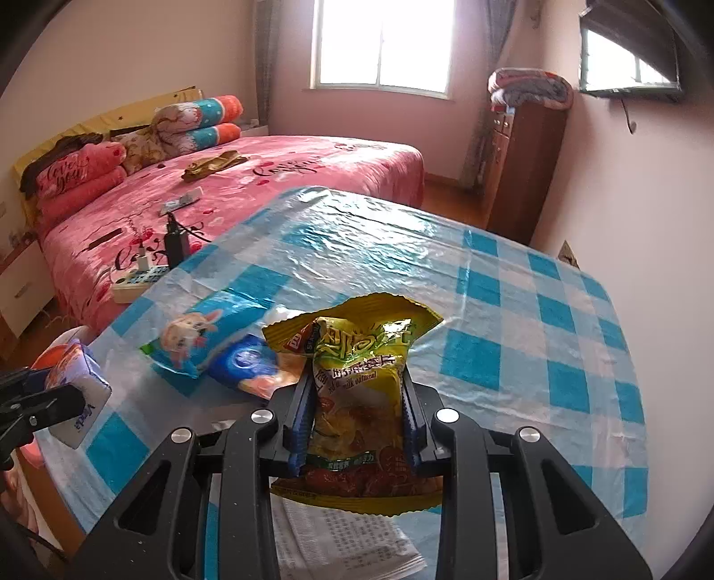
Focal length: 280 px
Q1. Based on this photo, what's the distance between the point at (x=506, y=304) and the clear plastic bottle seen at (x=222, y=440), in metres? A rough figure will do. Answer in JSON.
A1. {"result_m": null}

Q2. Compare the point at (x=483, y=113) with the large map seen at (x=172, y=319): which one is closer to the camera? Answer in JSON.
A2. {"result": null}

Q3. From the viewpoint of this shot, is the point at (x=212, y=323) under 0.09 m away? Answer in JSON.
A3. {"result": false}

